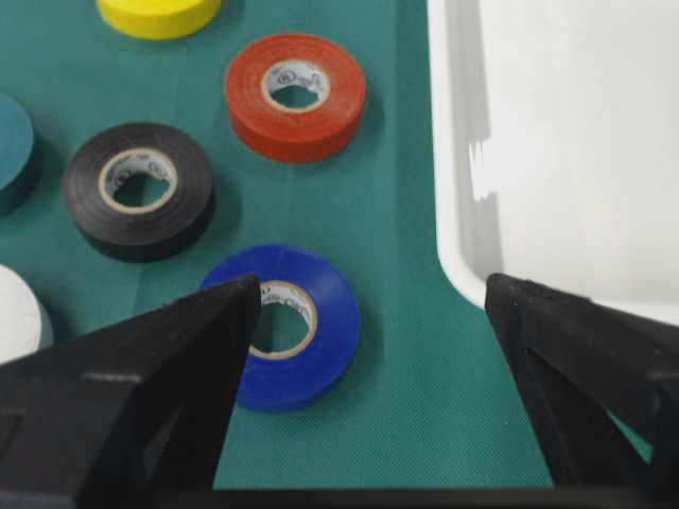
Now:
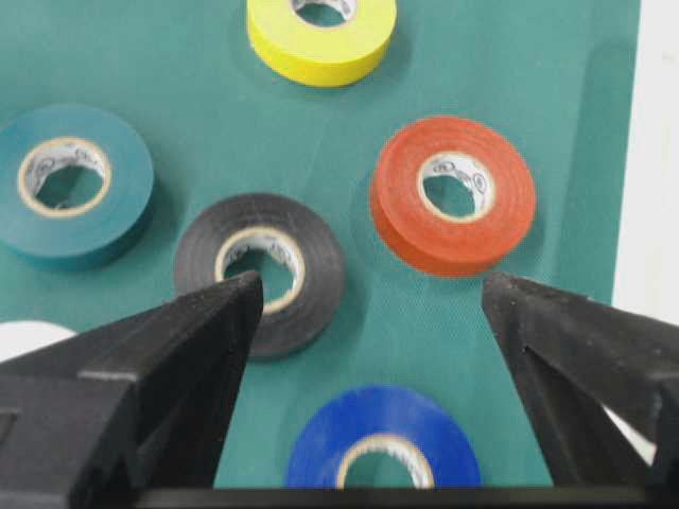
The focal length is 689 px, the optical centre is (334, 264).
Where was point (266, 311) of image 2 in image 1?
[149, 210]
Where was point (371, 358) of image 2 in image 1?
[253, 238]
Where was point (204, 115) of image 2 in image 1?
[72, 80]
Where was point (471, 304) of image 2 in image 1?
[331, 179]
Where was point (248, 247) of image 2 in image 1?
[129, 172]
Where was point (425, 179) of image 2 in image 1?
[273, 90]
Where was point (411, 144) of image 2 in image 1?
[250, 61]
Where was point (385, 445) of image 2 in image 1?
[274, 295]
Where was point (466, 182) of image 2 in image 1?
[309, 87]
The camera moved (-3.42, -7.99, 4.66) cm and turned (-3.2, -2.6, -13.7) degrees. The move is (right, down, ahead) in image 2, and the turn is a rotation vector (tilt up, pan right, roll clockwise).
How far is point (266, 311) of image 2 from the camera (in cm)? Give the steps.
Same point in image 1: (149, 210)
Lens distortion: small
Corrected for the turn = (149, 210) rotated by (3.2, 2.6, 13.7) degrees = (203, 134)
Parallax in y = 134 - 311 = -177 px
Pixels from centre = 134 - 264 = -130 px
Depth = (focal length × move down - pixels from centre × move ahead) / parallax = (689 × (-7.99) - (-130) × 4.66) / (-177) = (-5505.11 - (-605.8)) / (-177) = -4899.31 / (-177) = 27.7 cm
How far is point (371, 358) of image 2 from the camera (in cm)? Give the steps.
Same point in image 1: (253, 238)
Lens distortion: small
Corrected for the turn = (253, 238) rotated by (3.2, 2.6, 13.7) degrees = (297, 185)
Parallax in y = 185 - 358 = -173 px
Pixels from centre = 185 - 264 = -79 px
Depth = (focal length × move down - pixels from centre × move ahead) / parallax = (689 × (-7.99) - (-79) × 4.66) / (-173) = (-5505.11 - (-368.14)) / (-173) = -5136.97 / (-173) = 29.7 cm
